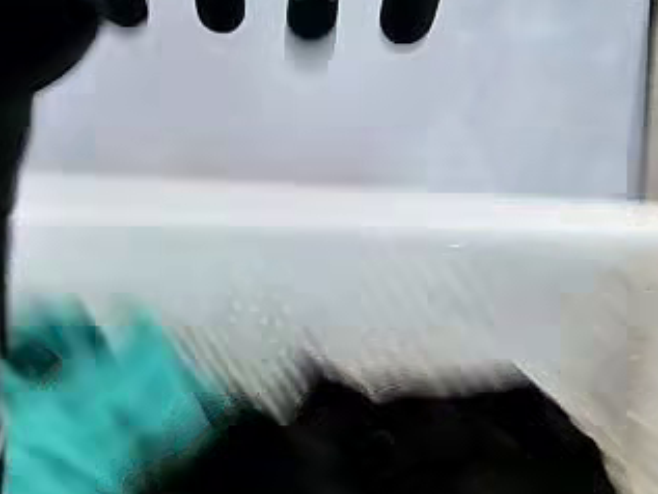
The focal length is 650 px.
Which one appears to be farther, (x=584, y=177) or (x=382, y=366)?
(x=584, y=177)

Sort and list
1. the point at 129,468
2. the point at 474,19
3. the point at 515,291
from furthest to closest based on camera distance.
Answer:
the point at 474,19 → the point at 515,291 → the point at 129,468

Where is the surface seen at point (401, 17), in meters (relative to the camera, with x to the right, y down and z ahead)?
(0.019, -0.060, 0.171)

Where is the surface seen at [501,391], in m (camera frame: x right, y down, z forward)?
(0.077, 0.065, 0.315)

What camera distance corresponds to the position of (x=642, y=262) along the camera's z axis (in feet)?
1.09

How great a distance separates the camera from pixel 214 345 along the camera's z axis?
1.168ft

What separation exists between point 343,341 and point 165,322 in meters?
0.10

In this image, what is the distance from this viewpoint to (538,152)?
645 mm

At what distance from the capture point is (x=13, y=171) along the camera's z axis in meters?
0.07

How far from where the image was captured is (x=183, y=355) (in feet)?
1.16

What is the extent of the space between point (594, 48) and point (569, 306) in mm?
362

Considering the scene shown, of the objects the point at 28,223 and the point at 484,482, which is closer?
the point at 484,482

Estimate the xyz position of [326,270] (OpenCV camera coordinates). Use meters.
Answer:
(-0.002, 0.012, 0.345)

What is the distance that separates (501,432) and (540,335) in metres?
0.07

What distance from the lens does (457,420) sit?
0.30 metres

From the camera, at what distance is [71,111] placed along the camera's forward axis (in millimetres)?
634

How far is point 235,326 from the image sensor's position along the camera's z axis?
13.93 inches

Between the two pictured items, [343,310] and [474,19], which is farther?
[474,19]

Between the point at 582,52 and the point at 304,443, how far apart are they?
1.588 feet

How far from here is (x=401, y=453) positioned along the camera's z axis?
28.9cm

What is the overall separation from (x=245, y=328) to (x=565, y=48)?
43.1 centimetres

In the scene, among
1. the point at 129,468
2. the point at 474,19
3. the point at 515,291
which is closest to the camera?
the point at 129,468

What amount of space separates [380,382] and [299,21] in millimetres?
230
